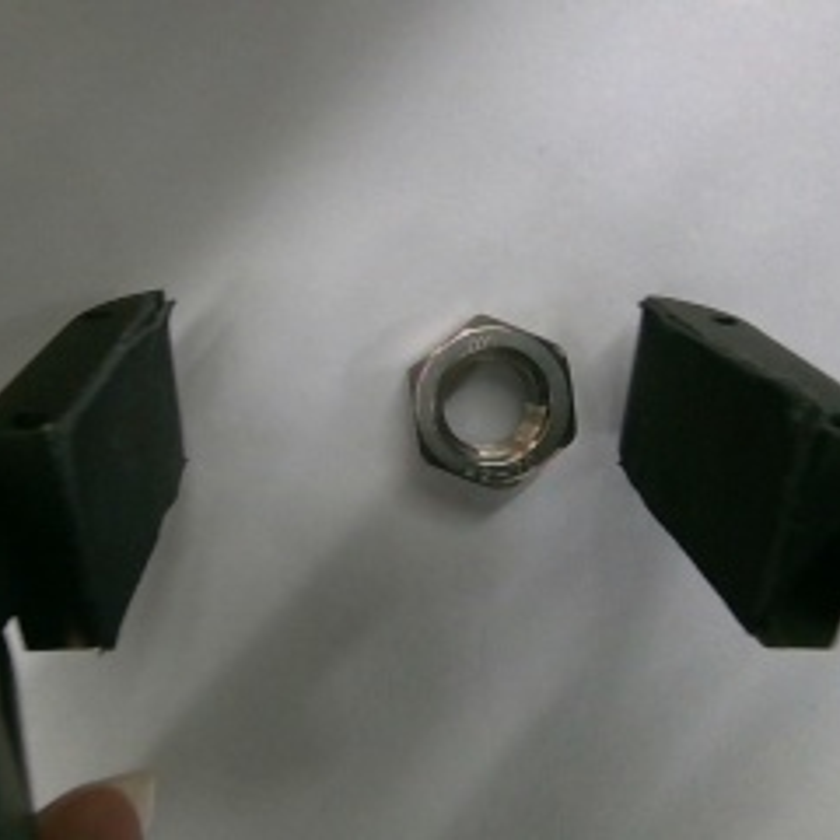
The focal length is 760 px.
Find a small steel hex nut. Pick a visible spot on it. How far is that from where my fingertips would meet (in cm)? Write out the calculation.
Where the fingertips would meet: at (394, 387), depth ~ 10.8 cm
Small steel hex nut: at (488, 341), depth ~ 9.9 cm
Ahead = object depth - fingertip depth = 9.9 - 10.8 = -0.9 cm
Right of the fingertips ~ 1.2 cm
Down from the fingertips ~ -0.6 cm
Distance = sqrt(ahead**2 + right**2 + down**2) = sqrt((-0.9)**2 + 1.2**2 + (-0.6)**2) = 1.6 cm
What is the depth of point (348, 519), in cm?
11.2
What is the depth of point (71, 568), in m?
0.070
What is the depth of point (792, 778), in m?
0.114
